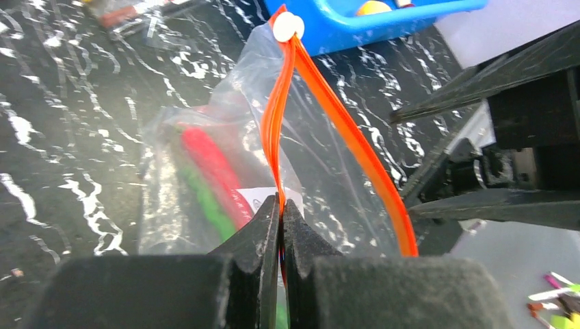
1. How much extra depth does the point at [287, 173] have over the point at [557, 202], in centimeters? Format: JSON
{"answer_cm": 25.3}
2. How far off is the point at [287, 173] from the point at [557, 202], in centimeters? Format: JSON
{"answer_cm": 28.6}
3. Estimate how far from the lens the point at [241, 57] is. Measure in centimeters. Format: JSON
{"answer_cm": 39.7}
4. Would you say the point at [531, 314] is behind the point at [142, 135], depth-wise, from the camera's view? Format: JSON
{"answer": true}
